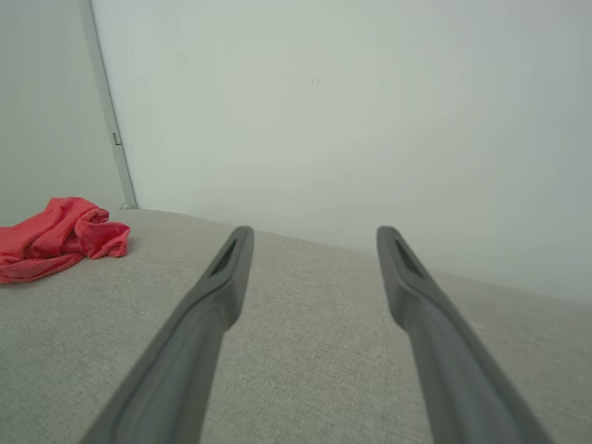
Of the surface at (67,310) and the garment at (41,239), which sits deeper in the scene? Answer in a sentence.
The garment at (41,239) is farther.

What's the range from the camera to the surface at (432,294)? Tell me briefly.
About 7.4 centimetres.

What depth does the camera see the surface at (227,197) at? Tell me briefly.
Depth: 80.9 centimetres.

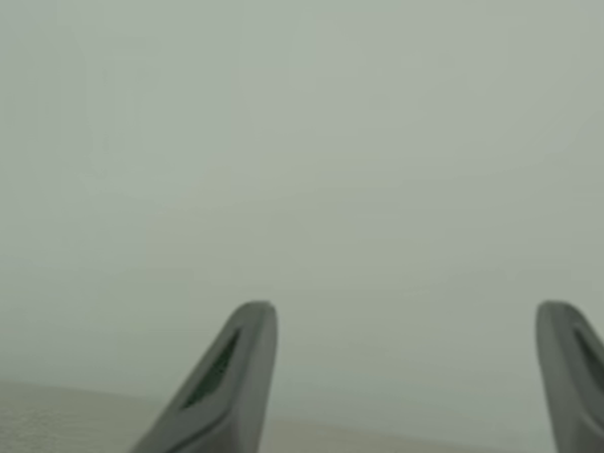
Of the surface at (137,348) and the surface at (437,108), which sits deeper in the scene? Answer in a sentence.
The surface at (137,348) is farther.

What's the range from the camera to the surface at (408,16)? Tell me briefly.
About 59.3 centimetres.

What depth does the camera see the surface at (582,443) at? Tell me briefly.
Depth: 7.6 centimetres.

